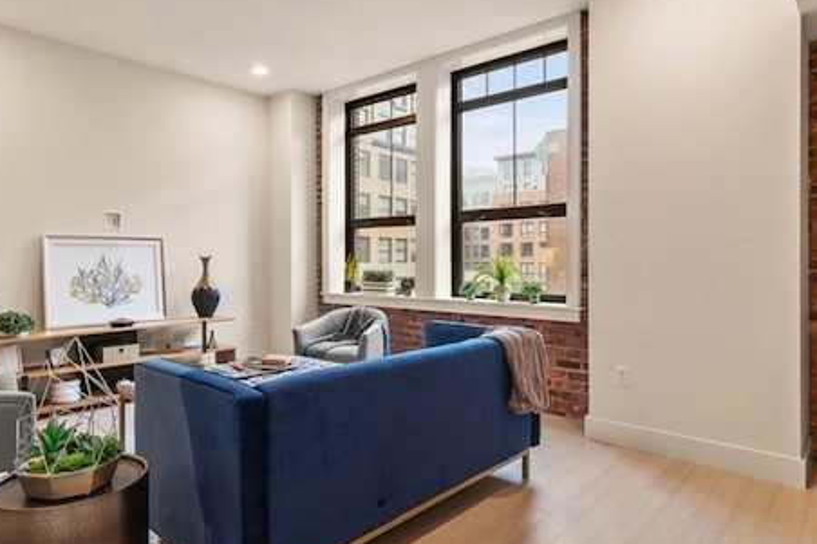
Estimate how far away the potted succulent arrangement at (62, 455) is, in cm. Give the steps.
Opposite edges: (17, 466), (117, 465)
Physical span ≈ 29.4 cm
Span in the image = √((117 − 17)² + (466 − 465)²) = 100 px
Focal length ≈ 550 px
Distance from the camera = focal length × physical span ÷ span in the image = 550 × 29.4 ÷ 100 = 161.7 cm
